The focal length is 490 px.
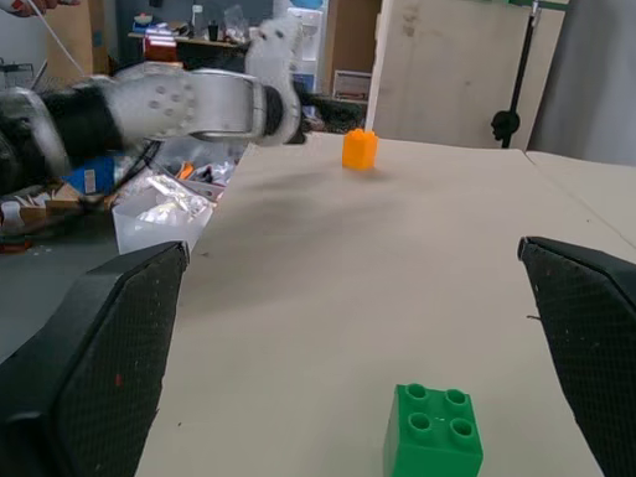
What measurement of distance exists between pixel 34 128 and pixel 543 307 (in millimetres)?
342

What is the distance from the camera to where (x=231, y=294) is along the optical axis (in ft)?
1.050

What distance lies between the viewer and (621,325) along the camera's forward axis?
0.070 metres

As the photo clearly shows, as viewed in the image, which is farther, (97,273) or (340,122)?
(340,122)

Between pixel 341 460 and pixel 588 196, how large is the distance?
503 millimetres

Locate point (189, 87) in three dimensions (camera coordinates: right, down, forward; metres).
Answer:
(-0.100, -0.117, 0.375)

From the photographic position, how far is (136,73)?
36.9 centimetres

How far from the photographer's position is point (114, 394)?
2.76 inches

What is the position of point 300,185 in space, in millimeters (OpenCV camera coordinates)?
(-19, -57, 514)

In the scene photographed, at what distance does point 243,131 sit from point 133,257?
33.4 cm

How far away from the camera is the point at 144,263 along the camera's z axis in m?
0.085

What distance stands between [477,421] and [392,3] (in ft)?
3.830

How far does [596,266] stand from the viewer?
7.8 cm

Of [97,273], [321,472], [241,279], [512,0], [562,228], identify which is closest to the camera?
[97,273]

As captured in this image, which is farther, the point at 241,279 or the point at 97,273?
the point at 241,279

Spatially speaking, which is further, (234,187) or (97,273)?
(234,187)

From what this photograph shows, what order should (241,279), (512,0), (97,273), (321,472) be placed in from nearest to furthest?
1. (97,273)
2. (321,472)
3. (241,279)
4. (512,0)

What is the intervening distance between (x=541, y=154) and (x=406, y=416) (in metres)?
0.647

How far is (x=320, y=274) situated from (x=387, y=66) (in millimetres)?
1028

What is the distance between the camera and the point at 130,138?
1.211 feet

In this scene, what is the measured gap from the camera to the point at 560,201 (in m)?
0.550

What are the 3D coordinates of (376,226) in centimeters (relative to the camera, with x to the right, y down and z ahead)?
(5.2, -1.2, 43.7)

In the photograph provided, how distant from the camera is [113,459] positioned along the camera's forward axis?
0.069 meters
